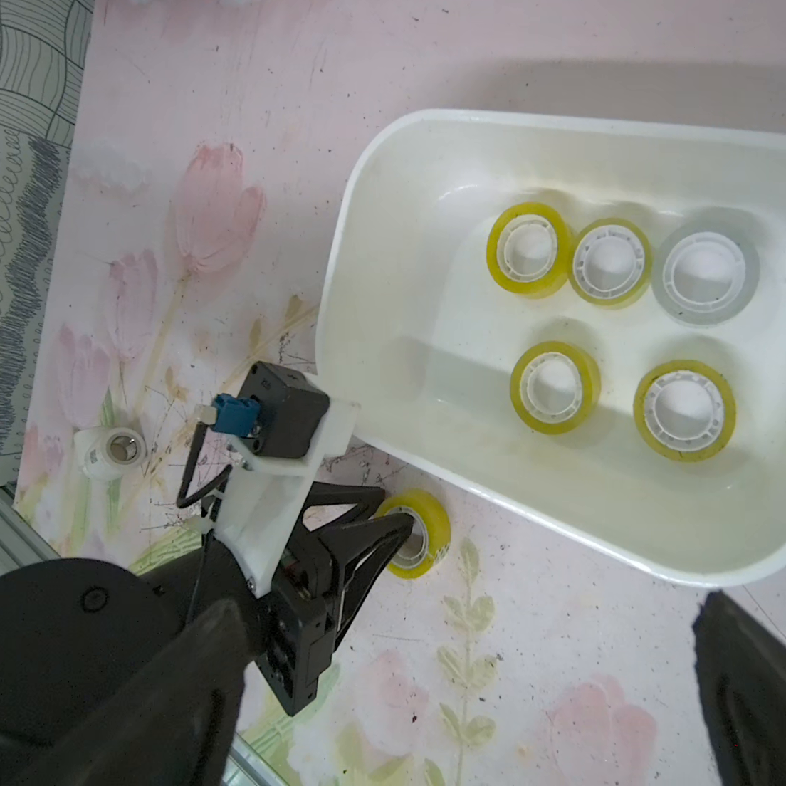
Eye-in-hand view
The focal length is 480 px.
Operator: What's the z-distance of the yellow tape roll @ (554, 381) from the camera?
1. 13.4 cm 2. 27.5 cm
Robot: 2
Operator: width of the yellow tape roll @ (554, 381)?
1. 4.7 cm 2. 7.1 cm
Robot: 1
